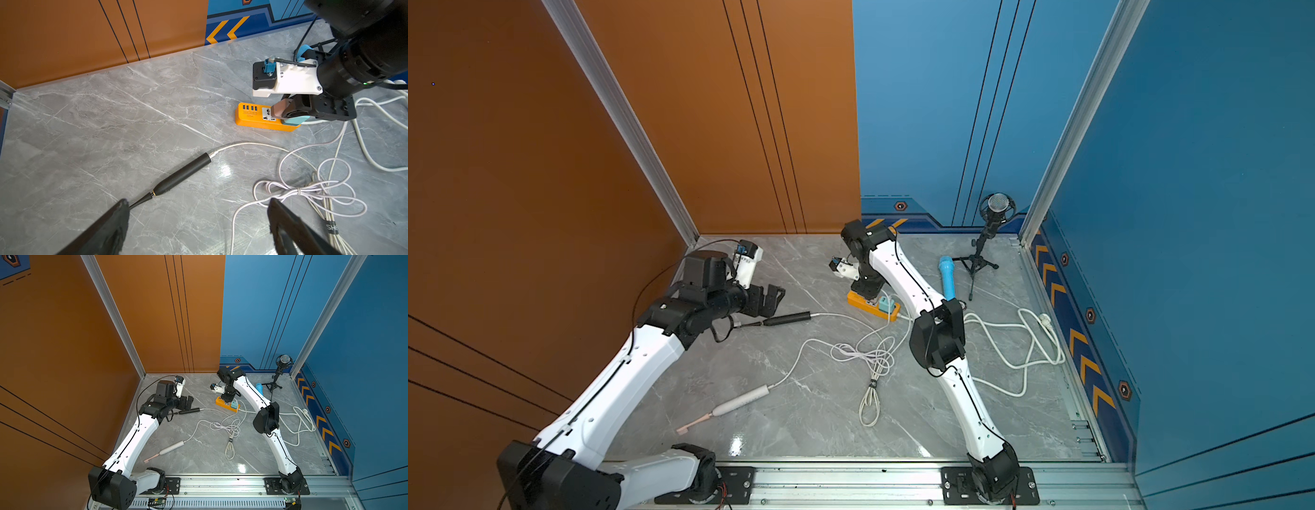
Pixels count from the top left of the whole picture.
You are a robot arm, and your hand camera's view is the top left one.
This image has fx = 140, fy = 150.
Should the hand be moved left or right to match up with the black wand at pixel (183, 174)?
left
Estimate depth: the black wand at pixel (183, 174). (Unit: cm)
30.8 centimetres
